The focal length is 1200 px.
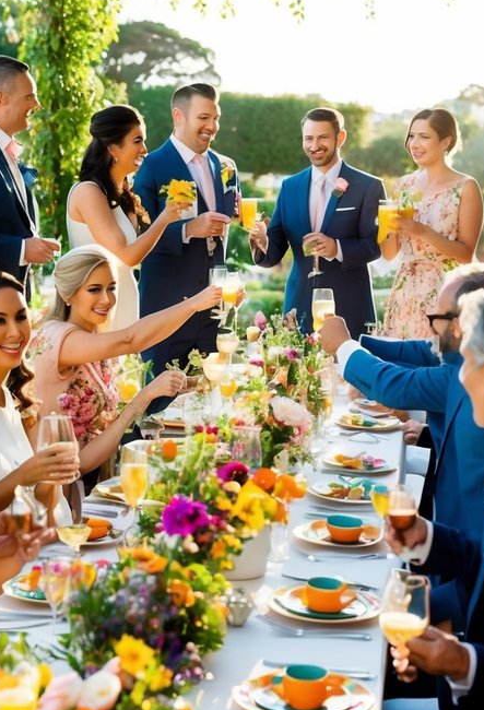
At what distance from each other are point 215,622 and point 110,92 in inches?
288

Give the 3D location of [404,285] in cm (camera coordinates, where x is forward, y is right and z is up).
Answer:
(611, 83, 36)

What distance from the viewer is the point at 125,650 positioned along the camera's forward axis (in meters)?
1.60

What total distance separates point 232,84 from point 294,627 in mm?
11755

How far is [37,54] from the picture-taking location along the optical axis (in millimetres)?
7603

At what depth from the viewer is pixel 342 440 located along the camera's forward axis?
4.27m

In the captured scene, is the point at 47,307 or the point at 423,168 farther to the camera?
the point at 423,168

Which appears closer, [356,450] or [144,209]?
[356,450]

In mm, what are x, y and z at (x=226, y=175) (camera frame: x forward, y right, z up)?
(5918, -76, 896)

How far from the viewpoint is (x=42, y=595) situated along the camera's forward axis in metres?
2.56

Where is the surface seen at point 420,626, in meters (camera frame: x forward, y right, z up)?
(2.11, 0.31, -0.47)

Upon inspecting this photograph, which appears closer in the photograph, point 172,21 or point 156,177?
point 156,177

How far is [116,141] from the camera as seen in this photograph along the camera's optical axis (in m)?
5.32

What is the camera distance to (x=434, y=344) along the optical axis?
4525 mm

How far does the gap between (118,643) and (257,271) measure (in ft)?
41.5

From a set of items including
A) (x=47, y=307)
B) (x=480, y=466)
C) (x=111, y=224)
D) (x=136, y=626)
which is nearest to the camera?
(x=136, y=626)

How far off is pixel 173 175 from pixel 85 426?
7.33 ft

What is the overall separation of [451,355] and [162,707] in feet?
7.54

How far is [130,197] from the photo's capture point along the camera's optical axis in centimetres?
559

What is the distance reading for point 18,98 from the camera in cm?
494

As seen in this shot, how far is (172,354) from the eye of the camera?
580 centimetres

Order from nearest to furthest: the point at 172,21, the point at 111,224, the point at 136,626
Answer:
the point at 136,626 < the point at 111,224 < the point at 172,21

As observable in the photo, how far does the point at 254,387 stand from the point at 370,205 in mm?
2957
